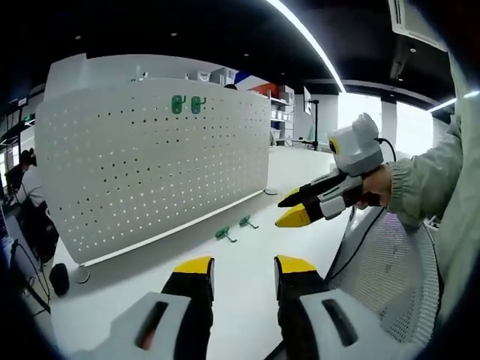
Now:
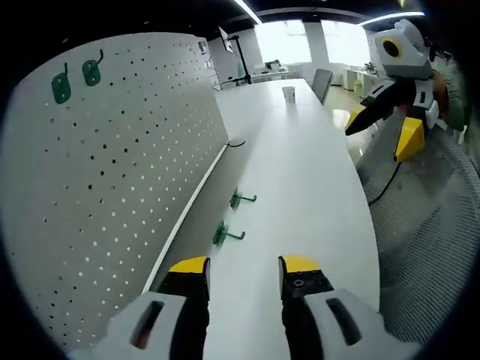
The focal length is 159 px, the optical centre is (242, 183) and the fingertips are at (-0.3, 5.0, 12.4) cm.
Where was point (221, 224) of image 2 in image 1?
[226, 228]
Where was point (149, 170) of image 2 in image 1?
[195, 179]
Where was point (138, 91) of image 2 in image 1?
[219, 128]
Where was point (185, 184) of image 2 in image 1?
[213, 201]
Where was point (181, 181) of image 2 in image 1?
[211, 198]
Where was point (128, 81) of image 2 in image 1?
[214, 120]
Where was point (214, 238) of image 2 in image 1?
[217, 233]
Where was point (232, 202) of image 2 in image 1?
[242, 222]
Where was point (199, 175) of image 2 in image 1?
[226, 201]
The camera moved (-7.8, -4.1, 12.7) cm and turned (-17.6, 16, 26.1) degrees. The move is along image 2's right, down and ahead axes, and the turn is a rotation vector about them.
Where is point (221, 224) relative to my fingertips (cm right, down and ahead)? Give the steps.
Same point in image 1: (226, 228)
Lens distortion: small
With the camera's turn undone = (226, 228) rotated by (17.6, -16, -26.1) degrees = (193, 193)
Shift in y = 193 − 224 = -31 px
Pixels from centre = 193 − 183 = 10 px
Depth = (focal length × move down − pixels from centre × move ahead) / shift = (159 × (-4.1) − 10 × 12.7) / (-31) = (-651.9 − 127) / (-31) = -778.9 / (-31) = 25.1 cm
Right of the camera ≈ -3.4 cm
Down from the camera ≈ 6.7 cm
From the fingertips = (right, down, depth) − fingertips = (-3.4, 6.7, 25.1) − (-0.3, 5.0, 12.4) = (-3.1, 1.7, 12.7) cm
Between the fingers? no
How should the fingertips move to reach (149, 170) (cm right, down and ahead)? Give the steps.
Same point in image 1: (195, 179)
Lens distortion: too large to triangulate
Depth ≈ 22.4 cm
Right of the camera ≈ -14.9 cm
Down from the camera ≈ -2.0 cm
From the fingertips = (right, down, depth) − fingertips = (-14.9, -2.0, 22.4) − (-0.3, 5.0, 12.4) = (-14.6, -7.0, 10.0) cm
Between the fingers? no
